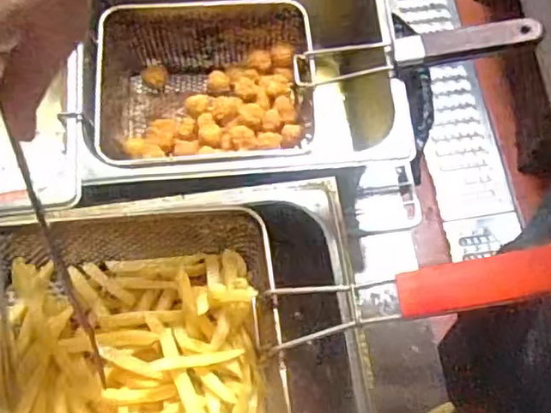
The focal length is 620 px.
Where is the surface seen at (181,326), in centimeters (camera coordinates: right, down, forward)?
(-7.7, 9.9, 50.3)

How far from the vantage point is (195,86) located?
0.765m

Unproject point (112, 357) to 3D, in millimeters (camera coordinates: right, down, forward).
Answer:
(-126, 117, 476)

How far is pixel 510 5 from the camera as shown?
1.796m

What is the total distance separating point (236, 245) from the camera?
0.549 m

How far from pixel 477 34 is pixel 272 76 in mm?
226

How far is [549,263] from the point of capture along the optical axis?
1.315ft

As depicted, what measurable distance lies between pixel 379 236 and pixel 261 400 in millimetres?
296

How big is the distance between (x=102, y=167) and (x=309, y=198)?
0.634 feet

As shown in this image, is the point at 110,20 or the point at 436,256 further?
the point at 436,256

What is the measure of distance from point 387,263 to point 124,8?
40.1 centimetres

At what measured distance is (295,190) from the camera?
1.871 feet

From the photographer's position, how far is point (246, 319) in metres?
0.508

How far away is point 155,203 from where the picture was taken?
21.79 inches

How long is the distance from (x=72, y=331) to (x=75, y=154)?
17.6 cm

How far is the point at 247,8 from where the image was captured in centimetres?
67.9

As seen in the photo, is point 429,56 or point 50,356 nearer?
point 50,356

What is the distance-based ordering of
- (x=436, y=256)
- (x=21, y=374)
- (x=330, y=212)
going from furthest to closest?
(x=436, y=256) > (x=330, y=212) > (x=21, y=374)

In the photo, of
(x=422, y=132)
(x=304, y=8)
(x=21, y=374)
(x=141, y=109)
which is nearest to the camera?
(x=21, y=374)

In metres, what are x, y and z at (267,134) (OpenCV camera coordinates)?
(-0.008, -0.077, 0.677)

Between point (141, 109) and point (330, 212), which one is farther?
point (141, 109)

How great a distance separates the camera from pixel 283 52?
71.9 centimetres

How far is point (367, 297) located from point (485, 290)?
0.309 m
